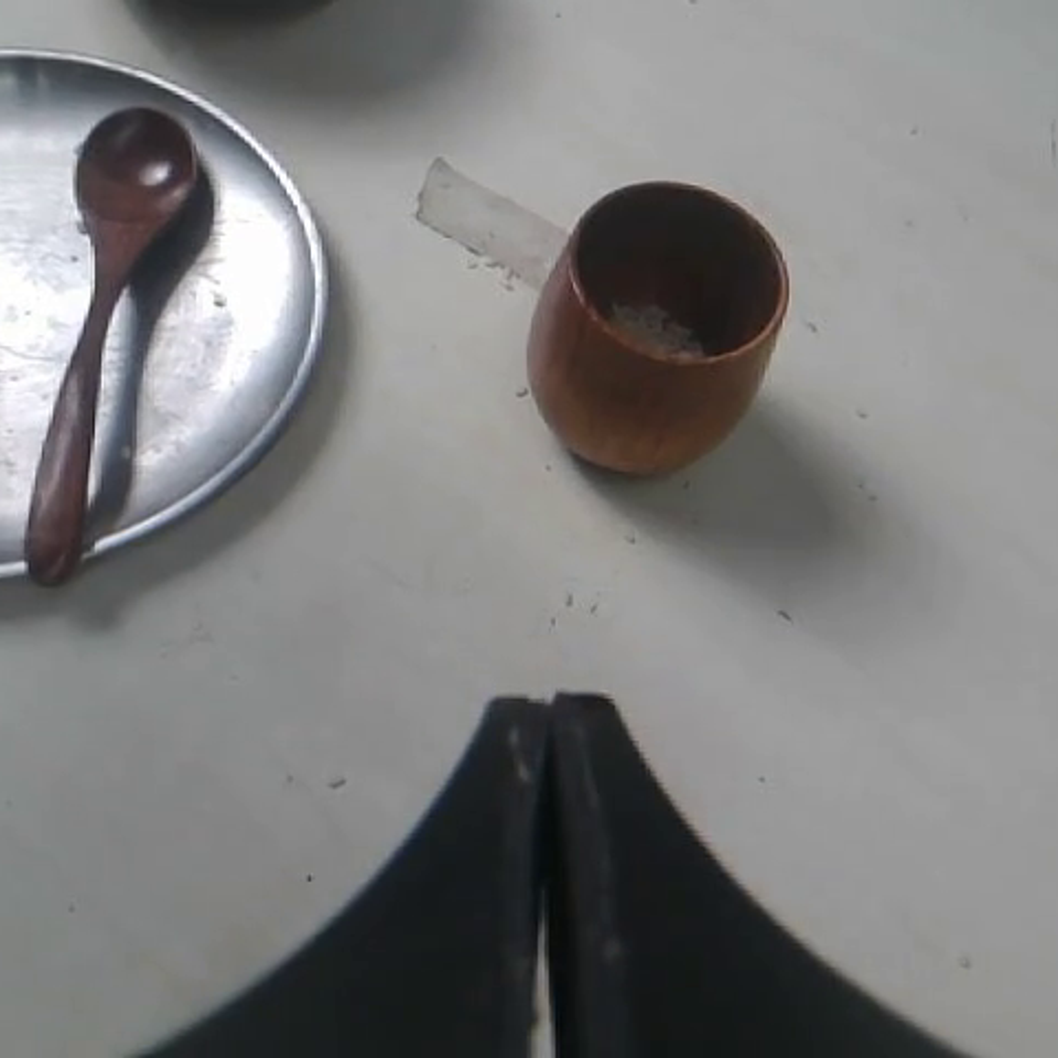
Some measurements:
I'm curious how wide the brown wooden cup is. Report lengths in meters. 0.07 m
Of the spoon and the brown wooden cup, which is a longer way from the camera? The spoon
